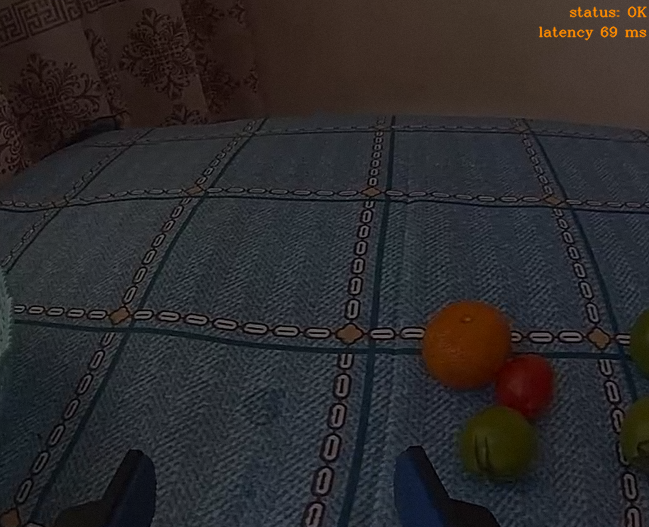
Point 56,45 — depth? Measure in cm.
51 centimetres

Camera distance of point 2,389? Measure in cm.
17 centimetres

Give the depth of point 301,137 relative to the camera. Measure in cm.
44 centimetres

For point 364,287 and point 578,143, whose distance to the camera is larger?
point 578,143

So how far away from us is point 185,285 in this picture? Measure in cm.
28 centimetres

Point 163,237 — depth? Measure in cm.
32 centimetres

